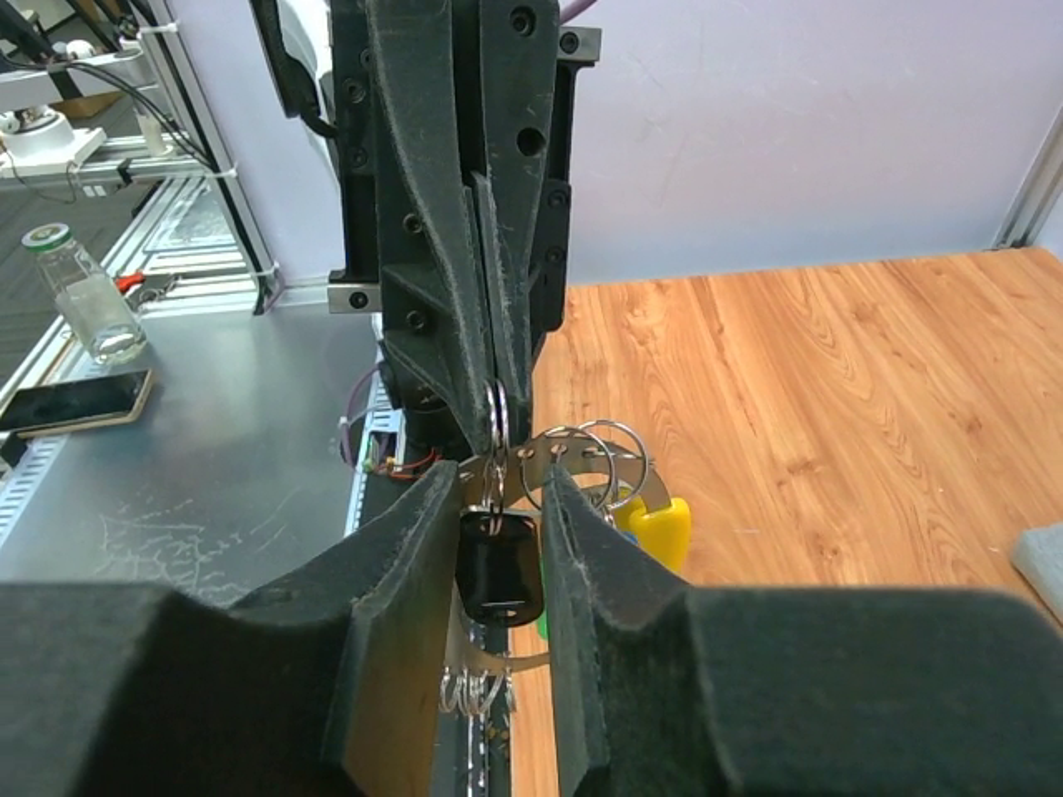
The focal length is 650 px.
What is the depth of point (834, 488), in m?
0.59
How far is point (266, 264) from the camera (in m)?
0.85
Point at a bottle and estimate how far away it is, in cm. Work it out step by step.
Position in the image: (90, 303)
Opposite edges: (42, 225), (125, 360)
Apparent size = √((125 - 42)² + (360 - 225)²) = 158 px
True size ≈ 17.6 cm
Depth = focal length × true size / apparent size = 650 × 17.6 / 158 = 72.4 cm
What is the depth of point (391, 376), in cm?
56.4
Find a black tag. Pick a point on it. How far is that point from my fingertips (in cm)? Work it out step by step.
Where the fingertips would meet: pixel (498, 479), depth ≈ 14.9 cm
Black tag: pixel (500, 580), depth ≈ 14.9 cm
Ahead = object depth - fingertip depth = 14.9 - 14.9 = 0.0 cm
Right of the fingertips ≈ 0.1 cm
Down from the fingertips ≈ 2.3 cm
Total distance = √(ahead² + right² + down²) = √(0.0² + 0.1² + 2.3²) = 2.3 cm
